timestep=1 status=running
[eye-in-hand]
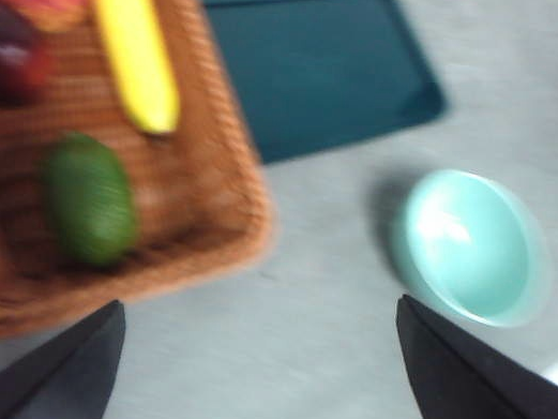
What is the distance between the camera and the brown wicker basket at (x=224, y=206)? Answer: 343 millimetres
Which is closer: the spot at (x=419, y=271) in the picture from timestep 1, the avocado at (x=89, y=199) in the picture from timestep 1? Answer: the avocado at (x=89, y=199) in the picture from timestep 1
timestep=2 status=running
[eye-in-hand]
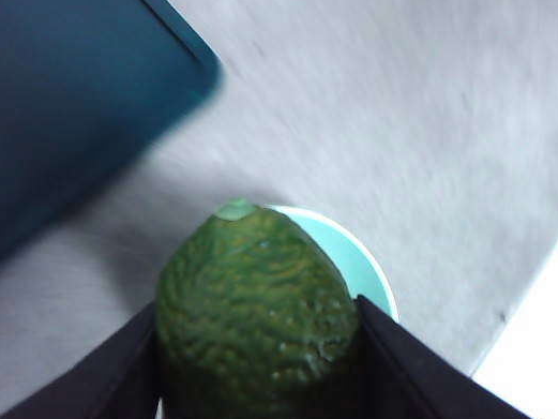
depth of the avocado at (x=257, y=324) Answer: 89 millimetres
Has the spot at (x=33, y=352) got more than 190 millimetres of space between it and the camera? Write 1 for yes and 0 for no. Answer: 1
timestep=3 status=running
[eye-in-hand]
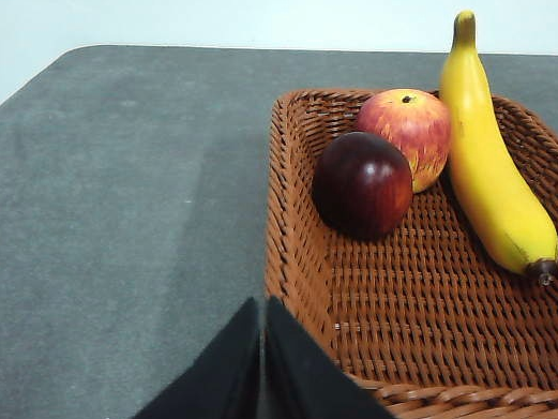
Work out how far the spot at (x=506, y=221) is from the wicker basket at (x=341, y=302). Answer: 108 millimetres
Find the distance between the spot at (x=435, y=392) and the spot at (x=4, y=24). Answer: 728 millimetres
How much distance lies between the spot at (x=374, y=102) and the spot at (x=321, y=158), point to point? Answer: 72 millimetres
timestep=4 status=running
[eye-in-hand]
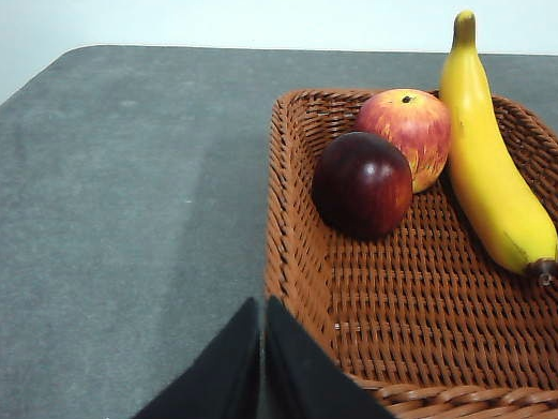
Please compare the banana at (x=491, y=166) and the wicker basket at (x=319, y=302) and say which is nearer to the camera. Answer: the wicker basket
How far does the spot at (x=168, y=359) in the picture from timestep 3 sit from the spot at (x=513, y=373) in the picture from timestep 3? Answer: 171 millimetres
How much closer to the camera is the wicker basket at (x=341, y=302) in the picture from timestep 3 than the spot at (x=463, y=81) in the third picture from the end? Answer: 106 millimetres
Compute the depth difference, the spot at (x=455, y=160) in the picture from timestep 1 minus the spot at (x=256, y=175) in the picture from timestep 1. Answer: 153 millimetres
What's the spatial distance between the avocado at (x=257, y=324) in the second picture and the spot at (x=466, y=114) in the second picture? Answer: 335 millimetres
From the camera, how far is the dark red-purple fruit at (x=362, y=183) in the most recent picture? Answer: 294 millimetres
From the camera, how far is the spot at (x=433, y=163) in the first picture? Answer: 472 millimetres
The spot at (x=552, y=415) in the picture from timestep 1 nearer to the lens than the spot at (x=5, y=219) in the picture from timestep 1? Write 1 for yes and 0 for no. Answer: 1
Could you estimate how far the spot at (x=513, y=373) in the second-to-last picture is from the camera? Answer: 244 millimetres
